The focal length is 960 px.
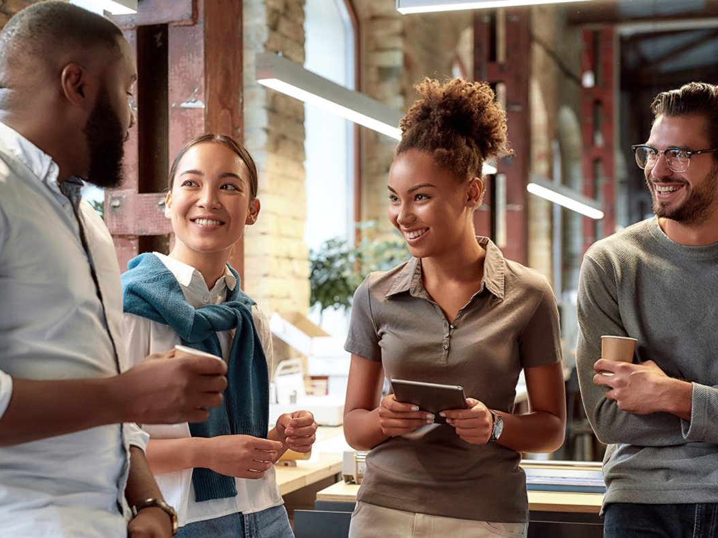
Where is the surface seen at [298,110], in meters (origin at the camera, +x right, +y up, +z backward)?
(-0.42, 1.10, -6.63)

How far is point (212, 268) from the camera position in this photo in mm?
2040

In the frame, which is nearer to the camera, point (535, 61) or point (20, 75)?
point (20, 75)

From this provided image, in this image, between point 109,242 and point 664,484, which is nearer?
point 109,242

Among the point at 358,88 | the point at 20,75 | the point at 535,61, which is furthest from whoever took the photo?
the point at 535,61

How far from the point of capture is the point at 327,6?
8394 millimetres

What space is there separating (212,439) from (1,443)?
683mm

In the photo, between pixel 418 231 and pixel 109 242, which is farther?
pixel 418 231

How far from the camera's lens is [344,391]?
559cm

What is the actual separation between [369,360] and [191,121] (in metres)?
1.12

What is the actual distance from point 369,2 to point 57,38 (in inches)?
303

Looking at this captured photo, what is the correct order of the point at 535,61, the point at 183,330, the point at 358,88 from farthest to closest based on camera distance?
the point at 535,61
the point at 358,88
the point at 183,330

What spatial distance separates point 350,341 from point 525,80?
25.7 feet

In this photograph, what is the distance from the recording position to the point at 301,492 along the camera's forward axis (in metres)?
3.70

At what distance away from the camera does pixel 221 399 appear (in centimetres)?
129

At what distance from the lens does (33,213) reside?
4.16 feet

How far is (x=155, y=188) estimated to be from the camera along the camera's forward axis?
3.02 meters

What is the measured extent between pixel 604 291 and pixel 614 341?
0.19 m

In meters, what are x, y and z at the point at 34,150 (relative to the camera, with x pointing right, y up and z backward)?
(-0.44, 0.16, -1.30)

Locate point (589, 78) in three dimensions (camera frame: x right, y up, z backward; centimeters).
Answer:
(423, 350, -1784)

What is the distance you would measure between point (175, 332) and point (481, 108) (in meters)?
0.82

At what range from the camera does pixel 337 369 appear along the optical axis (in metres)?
5.51

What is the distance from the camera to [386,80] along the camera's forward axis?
876cm
